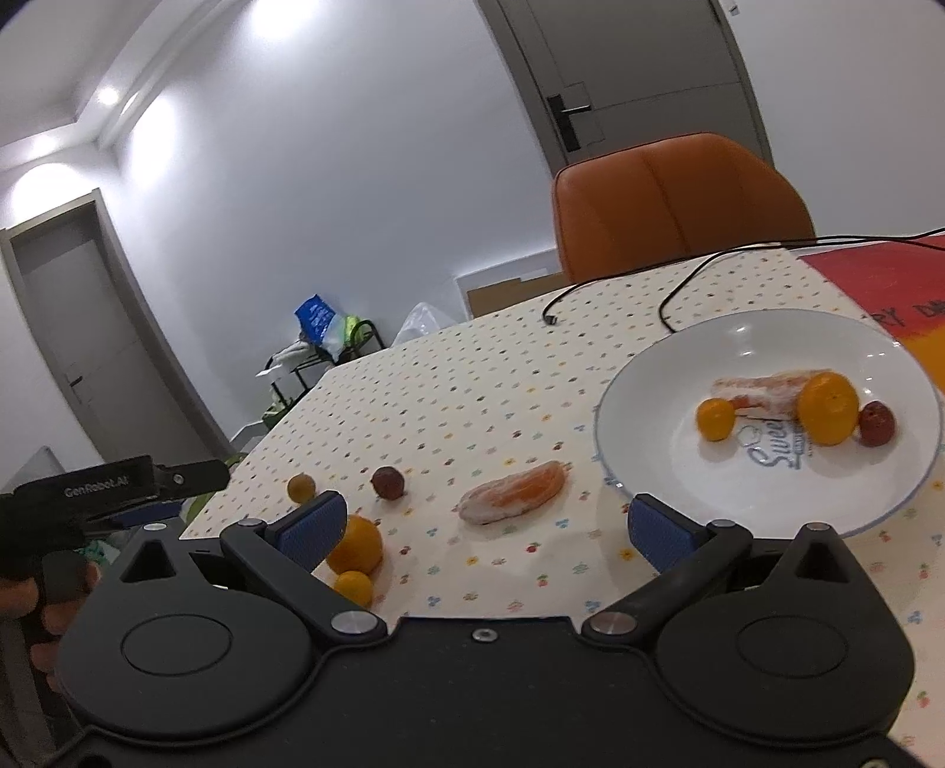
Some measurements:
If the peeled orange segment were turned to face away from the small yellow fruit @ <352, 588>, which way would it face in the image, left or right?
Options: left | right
right
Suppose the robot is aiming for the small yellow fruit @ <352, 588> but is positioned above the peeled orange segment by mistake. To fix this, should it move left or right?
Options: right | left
left
